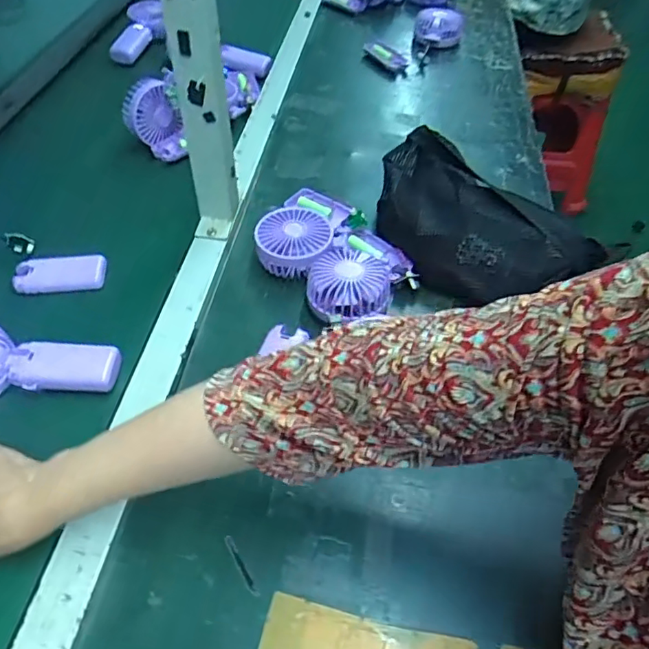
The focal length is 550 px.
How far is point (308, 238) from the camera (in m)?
0.617
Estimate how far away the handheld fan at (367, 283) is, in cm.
58.4
